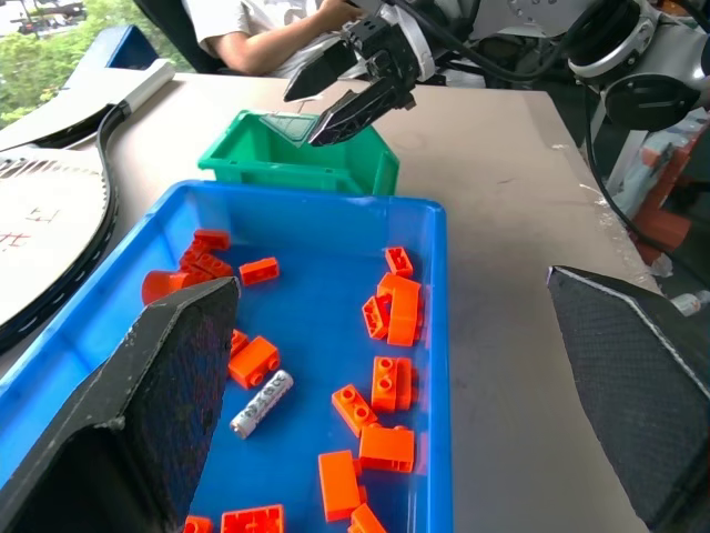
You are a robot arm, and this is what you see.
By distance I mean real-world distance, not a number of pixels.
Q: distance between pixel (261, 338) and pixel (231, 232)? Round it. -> Somewhere around 13 cm.
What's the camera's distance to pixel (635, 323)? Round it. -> Somewhere near 7 cm.
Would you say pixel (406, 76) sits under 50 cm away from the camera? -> yes
